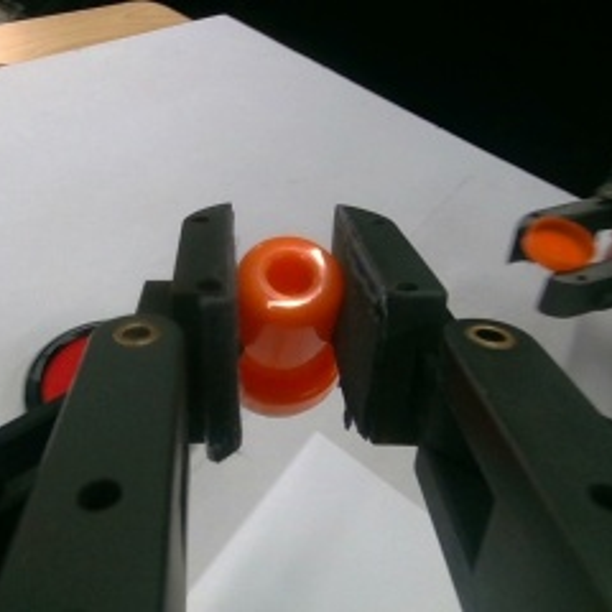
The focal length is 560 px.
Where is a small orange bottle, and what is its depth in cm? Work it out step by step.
Location: (286, 271)
Edges: (290, 238), (290, 414)
Size in the image = 414 - 238 = 176 px
Physical size: about 3.2 cm
Depth = focal length * physical size / size in the image = 560 * 3.2 / 176 = 10.2 cm
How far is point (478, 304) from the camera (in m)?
0.327
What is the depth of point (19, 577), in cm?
4.2
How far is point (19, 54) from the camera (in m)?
0.441
